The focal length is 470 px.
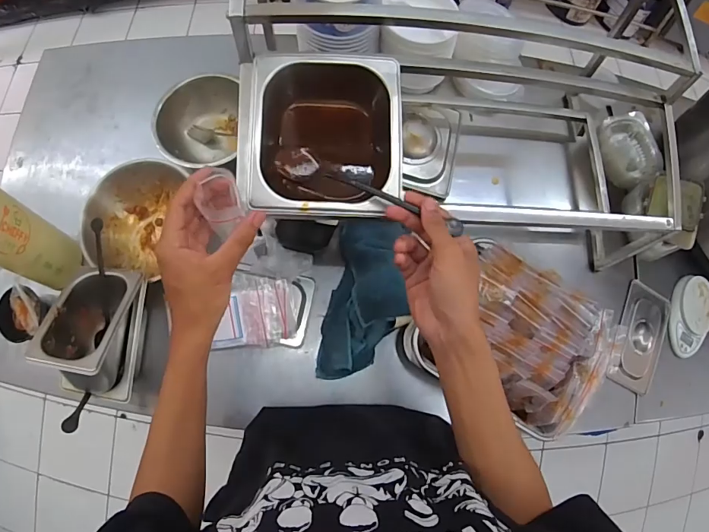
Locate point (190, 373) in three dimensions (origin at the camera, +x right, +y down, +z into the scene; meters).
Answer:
(-0.144, 0.099, 0.395)

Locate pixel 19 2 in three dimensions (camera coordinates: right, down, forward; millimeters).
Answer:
(-1613, -1341, 1606)

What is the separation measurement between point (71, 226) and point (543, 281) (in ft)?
2.495

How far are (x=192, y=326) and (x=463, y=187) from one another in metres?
0.533

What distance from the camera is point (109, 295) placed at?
597 mm

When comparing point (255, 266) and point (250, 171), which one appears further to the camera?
point (255, 266)

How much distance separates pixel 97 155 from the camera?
0.725 meters

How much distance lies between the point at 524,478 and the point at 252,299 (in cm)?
43.9

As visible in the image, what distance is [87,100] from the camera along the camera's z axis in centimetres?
73.9

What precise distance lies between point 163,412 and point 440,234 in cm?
30.6

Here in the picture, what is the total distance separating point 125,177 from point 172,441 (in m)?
0.458

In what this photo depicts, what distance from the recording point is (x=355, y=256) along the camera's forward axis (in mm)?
695

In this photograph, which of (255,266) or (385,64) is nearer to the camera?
(385,64)

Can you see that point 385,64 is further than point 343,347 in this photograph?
No

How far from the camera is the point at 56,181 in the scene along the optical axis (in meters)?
0.703

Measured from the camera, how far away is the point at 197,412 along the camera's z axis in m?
0.403

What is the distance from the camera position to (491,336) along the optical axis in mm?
619

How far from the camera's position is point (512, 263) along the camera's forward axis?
2.174 ft

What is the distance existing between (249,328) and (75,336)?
25.0 centimetres

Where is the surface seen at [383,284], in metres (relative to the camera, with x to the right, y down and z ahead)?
(0.043, 0.027, 0.676)

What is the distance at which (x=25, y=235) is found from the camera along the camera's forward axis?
1.668 feet
